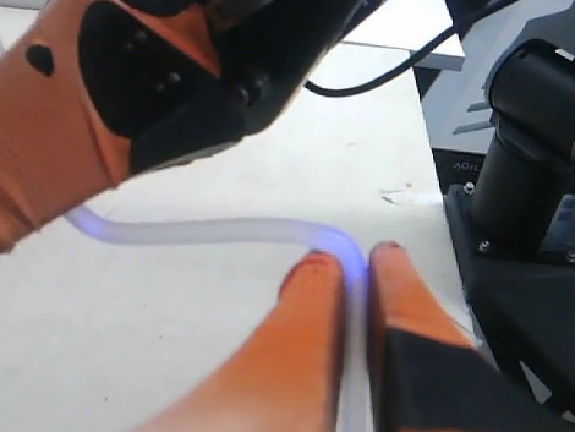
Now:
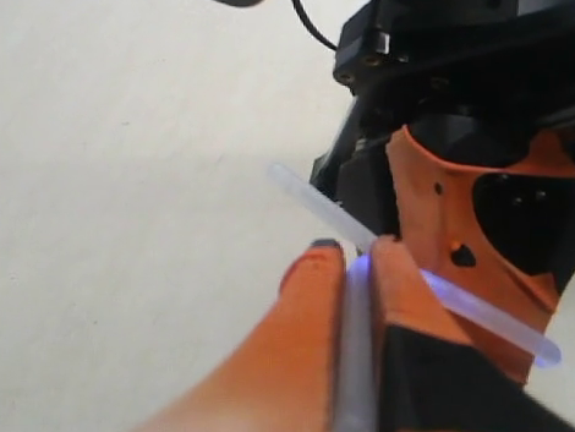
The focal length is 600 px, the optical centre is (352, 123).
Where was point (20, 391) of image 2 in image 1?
out of view
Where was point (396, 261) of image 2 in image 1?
moved
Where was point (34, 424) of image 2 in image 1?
out of view
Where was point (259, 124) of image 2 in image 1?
[156, 187]
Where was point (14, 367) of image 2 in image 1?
out of view
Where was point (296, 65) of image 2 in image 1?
hidden
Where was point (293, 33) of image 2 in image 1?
hidden
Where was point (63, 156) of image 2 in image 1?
out of view
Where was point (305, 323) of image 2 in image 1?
on the gripper
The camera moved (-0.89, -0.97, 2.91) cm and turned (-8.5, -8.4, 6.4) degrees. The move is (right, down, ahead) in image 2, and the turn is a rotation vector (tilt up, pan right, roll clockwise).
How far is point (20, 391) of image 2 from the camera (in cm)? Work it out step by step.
Match in image 1: out of view, so can't triangulate
Depth ~ 32.9 cm
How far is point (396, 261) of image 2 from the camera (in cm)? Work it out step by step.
Match in image 1: it moved, so can't triangulate
Depth ~ 10.5 cm
